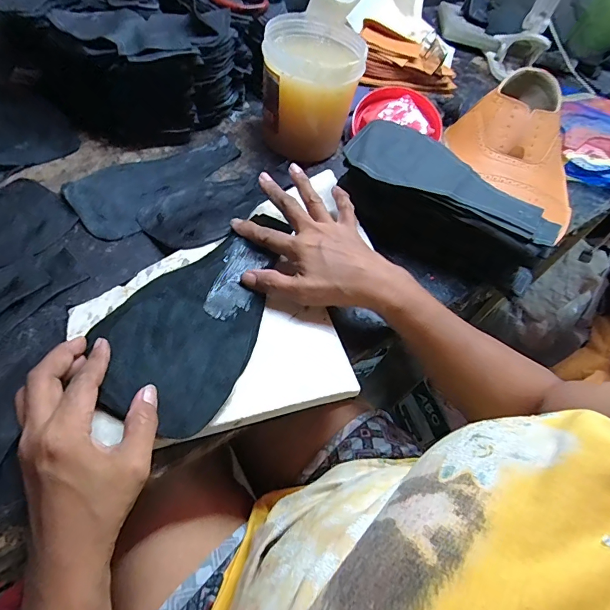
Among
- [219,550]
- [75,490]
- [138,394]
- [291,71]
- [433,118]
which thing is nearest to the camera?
[75,490]

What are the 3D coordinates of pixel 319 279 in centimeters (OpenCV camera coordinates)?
(1.3, -2.2, 34.9)

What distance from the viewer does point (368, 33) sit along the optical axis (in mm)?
660

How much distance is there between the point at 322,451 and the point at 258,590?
0.495 ft

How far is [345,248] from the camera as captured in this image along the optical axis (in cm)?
36.1

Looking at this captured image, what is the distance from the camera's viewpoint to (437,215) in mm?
421

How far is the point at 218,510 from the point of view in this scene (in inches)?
14.35

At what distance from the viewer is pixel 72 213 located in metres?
0.415

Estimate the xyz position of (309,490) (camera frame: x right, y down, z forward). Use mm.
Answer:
(4, 161, 345)

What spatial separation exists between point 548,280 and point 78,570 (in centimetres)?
115.7

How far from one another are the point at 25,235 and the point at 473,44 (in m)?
0.873

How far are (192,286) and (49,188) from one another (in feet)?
0.745

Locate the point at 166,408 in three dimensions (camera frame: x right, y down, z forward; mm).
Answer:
(-103, 77, 296)

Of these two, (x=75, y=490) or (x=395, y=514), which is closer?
(x=395, y=514)

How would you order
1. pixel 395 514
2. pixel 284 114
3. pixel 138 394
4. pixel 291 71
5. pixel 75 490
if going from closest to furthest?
pixel 395 514
pixel 75 490
pixel 138 394
pixel 291 71
pixel 284 114

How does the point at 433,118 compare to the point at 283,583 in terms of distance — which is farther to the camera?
the point at 433,118

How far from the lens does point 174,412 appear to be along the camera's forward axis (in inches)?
11.65

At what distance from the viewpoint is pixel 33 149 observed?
18.03 inches

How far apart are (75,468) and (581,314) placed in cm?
134.9

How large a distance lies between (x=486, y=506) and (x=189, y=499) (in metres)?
0.271

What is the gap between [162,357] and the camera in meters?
0.312

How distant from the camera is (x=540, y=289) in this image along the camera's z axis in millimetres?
1064
